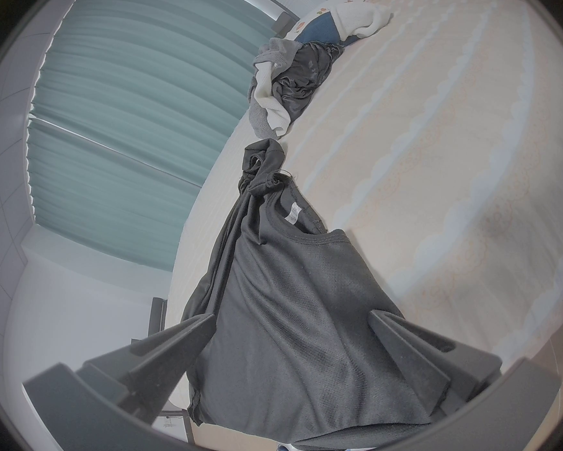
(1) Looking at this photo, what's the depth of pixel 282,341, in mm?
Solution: Seen from the camera, pixel 282,341 lies at a depth of 133 mm.
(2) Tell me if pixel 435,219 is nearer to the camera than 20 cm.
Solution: yes
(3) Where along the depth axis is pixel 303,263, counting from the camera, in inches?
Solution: The camera is separated from pixel 303,263 by 5.8 in.
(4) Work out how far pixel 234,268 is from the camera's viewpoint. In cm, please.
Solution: The estimated depth of pixel 234,268 from the camera is 27.6 cm.
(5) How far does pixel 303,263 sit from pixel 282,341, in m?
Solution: In the real scene, pixel 282,341 and pixel 303,263 are separated by 0.075 m, point to point.
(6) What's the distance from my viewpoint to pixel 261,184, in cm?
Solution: Pixel 261,184 has a depth from the camera of 24.1 cm.
